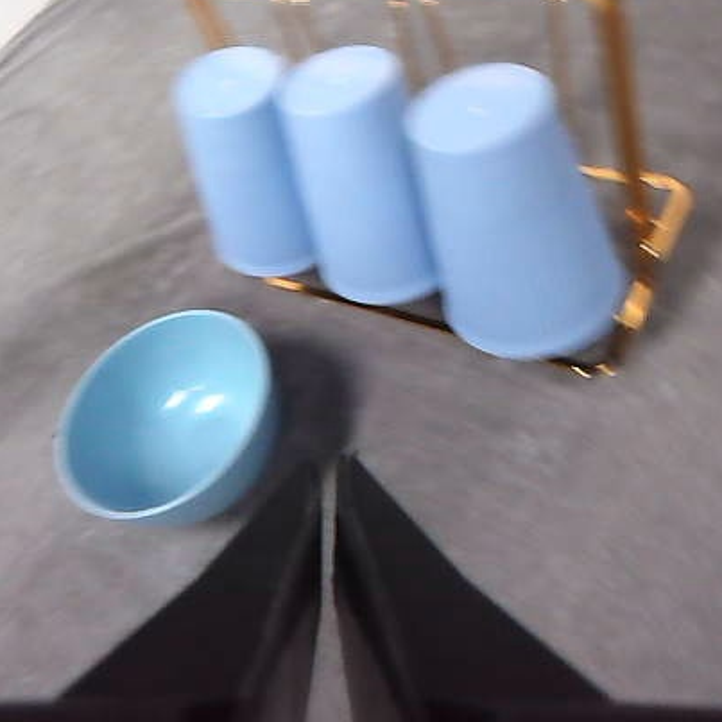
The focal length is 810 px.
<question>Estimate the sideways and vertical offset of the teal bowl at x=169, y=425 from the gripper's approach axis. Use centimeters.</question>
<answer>left 8.7 cm, down 16.4 cm</answer>
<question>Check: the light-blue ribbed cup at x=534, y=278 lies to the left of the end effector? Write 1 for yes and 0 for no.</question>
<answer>0</answer>
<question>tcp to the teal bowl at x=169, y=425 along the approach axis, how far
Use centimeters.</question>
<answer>29.2 cm</answer>
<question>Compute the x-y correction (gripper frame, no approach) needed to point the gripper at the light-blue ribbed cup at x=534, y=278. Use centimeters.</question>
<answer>right 8.6 cm, down 4.4 cm</answer>
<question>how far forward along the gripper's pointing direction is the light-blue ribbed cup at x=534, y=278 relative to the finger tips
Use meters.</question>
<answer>0.207 m</answer>
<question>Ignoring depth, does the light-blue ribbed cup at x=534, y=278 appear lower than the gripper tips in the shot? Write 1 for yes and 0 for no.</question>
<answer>0</answer>
